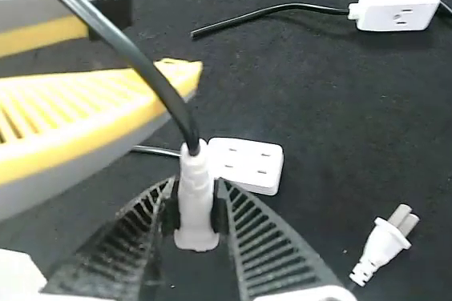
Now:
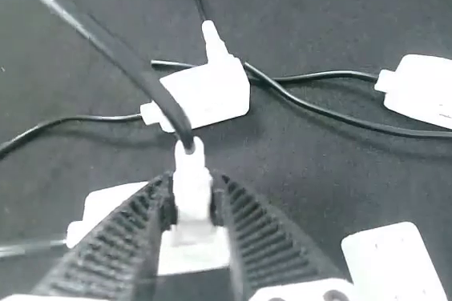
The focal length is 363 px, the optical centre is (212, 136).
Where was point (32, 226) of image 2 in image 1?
[252, 70]
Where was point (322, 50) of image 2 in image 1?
out of view
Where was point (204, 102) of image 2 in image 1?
[402, 8]
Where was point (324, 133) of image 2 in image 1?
out of view
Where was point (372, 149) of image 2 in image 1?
out of view
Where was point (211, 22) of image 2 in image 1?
out of view
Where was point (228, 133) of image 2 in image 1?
[406, 41]
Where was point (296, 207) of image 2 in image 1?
[450, 98]
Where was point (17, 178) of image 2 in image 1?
[245, 40]
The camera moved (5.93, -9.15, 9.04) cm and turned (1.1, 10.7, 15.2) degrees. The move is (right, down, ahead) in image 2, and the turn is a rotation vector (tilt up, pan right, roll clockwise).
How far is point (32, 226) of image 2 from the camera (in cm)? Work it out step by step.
Match in image 1: (252, 70)
Lens distortion: small
Without the rotation = (252, 70) rotated by (-1.1, -10.7, -15.2) degrees = (167, 78)
Disparity in y = 78 - 226 = -148 px
Pixels from centre = 78 - 136 = -58 px
Depth = (focal length · move down - pixels from centre · move ahead) / disparity = (363 · (-9.15) - (-58) · 9.04) / (-148) = (-3321.45 - (-524.32)) / (-148) = -2797.13 / (-148) = 18.9 cm
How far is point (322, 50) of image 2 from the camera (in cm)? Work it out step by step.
Match in image 1: out of view, so can't triangulate
Depth by eye ≈ 21.6 cm
